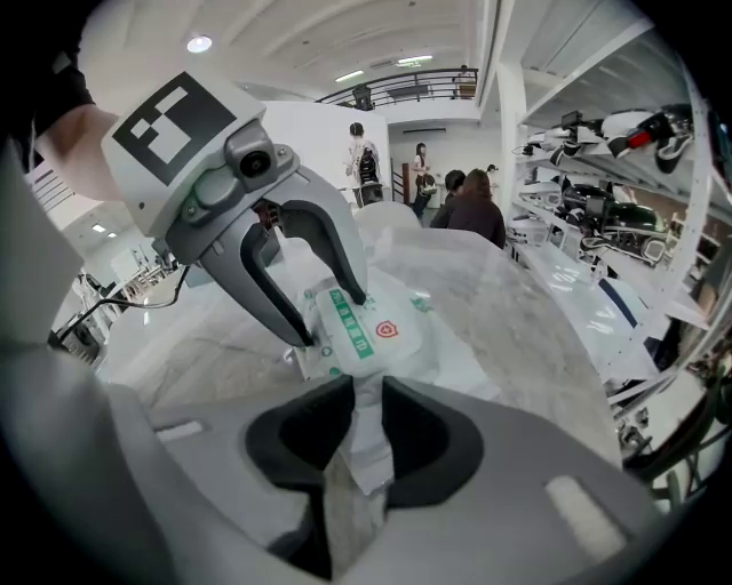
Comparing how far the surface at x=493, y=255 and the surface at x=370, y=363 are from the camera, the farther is the surface at x=493, y=255.
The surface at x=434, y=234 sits 45.1cm from the camera.
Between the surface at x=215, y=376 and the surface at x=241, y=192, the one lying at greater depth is the surface at x=215, y=376.
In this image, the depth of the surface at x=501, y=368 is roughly 12.8cm.
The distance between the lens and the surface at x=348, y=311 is 15.0cm.
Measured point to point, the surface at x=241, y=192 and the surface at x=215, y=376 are 19.4cm apart.
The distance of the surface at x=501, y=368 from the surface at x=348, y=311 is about 15.3cm.
